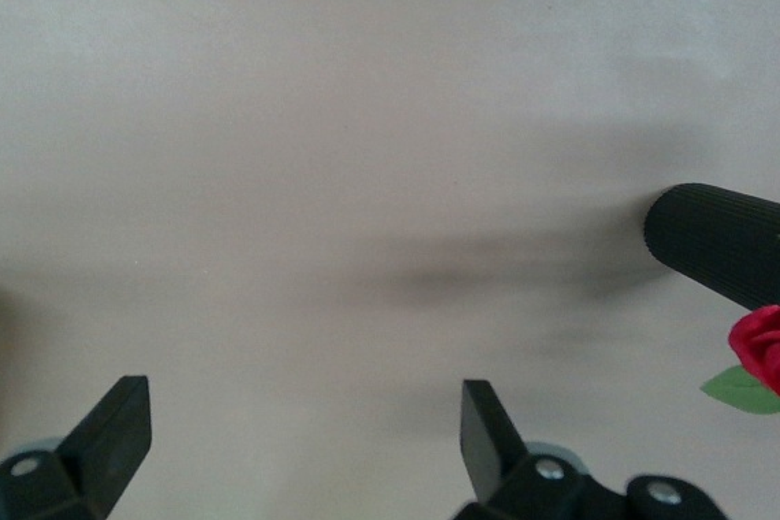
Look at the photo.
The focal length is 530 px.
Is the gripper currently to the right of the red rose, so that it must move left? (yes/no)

No

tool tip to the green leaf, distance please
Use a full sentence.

Measured at the fingertips, my distance to the green leaf is 40.8 centimetres.

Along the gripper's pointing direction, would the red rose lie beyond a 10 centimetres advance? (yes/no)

No

